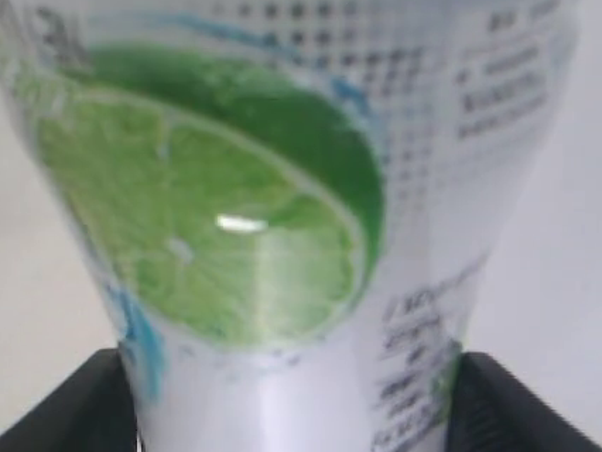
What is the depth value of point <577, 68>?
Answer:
34.6 cm
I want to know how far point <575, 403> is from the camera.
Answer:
32.0 cm
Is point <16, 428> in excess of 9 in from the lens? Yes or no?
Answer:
no
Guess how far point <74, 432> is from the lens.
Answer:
8.9 cm
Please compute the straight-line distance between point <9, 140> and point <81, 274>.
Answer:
10.3 cm
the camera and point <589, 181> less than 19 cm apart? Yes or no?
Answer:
no
